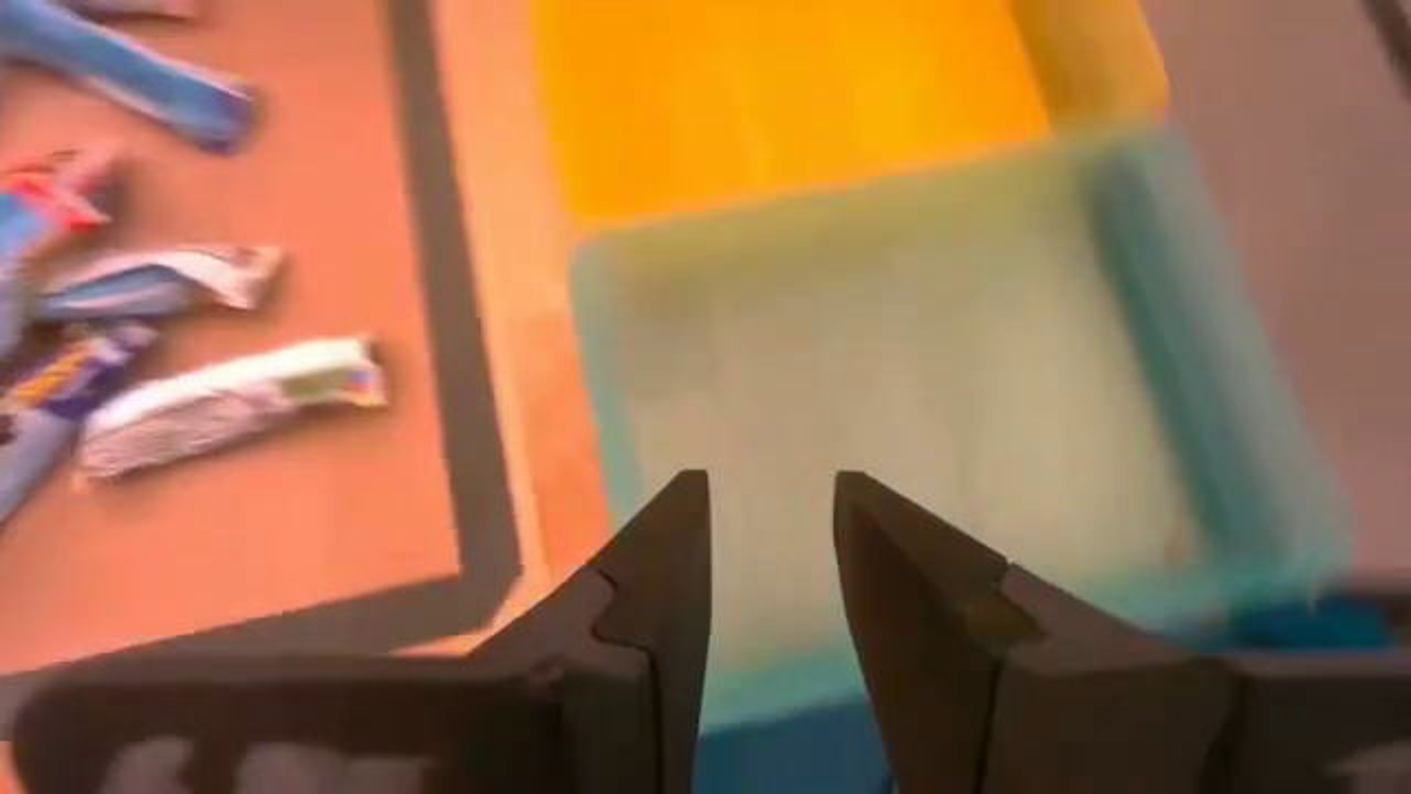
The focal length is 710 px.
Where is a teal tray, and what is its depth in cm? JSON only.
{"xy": [962, 329], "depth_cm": 33.5}
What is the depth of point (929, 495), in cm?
31.5
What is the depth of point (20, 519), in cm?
31.1
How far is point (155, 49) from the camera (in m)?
0.370
